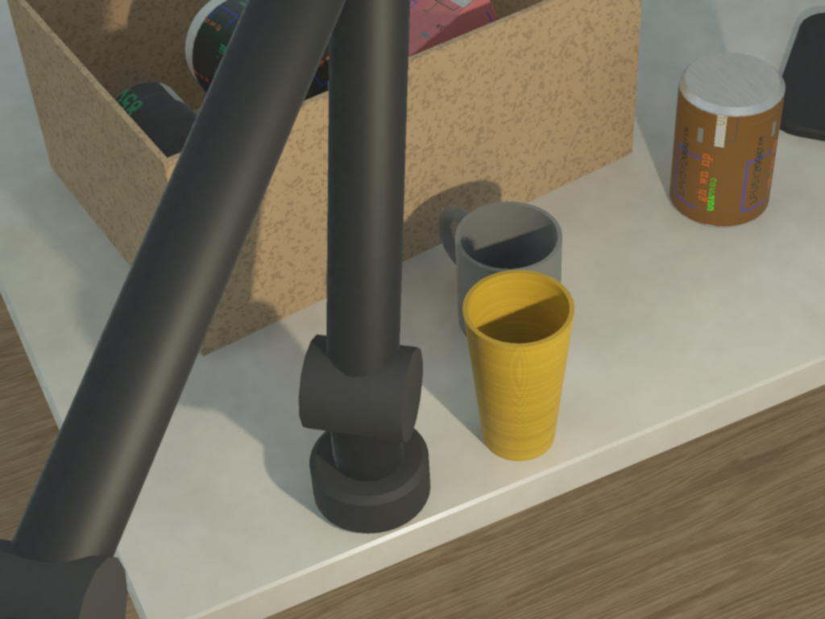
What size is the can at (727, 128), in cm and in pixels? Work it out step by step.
Physical span ≈ 12.6 cm
Opposite edges: (719, 227), (734, 53)
Apparent span = √((734 - 719)² + (227 - 53)²) = 175 px
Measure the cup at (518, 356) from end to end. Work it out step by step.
Physical span ≈ 12.5 cm
Opposite edges: (518, 270), (518, 460)
Apparent span = 460 - 270 = 190 px
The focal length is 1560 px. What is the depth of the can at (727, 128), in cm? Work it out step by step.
Depth = focal length · physical span / apparent span = 1560 · 12.6 / 175 = 112.3 cm
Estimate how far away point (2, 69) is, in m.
1.346
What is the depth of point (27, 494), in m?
1.862
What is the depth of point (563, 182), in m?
1.195
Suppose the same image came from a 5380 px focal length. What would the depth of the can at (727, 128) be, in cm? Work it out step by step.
Depth = focal length · physical span / apparent span = 5380 · 12.6 / 175 = 387.4 cm
